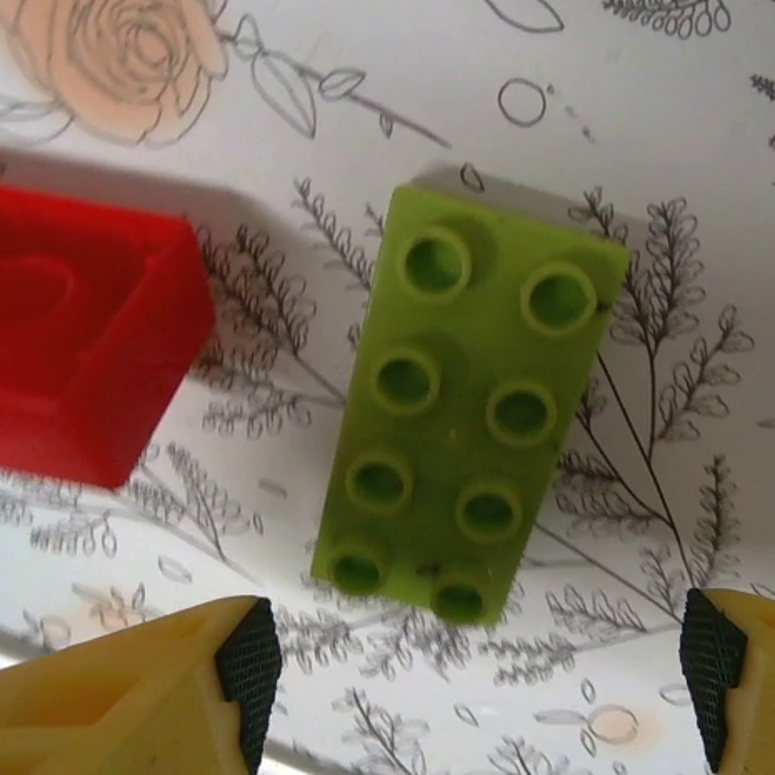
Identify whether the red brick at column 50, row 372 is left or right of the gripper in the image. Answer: left
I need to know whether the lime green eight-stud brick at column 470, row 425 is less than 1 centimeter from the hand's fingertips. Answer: No
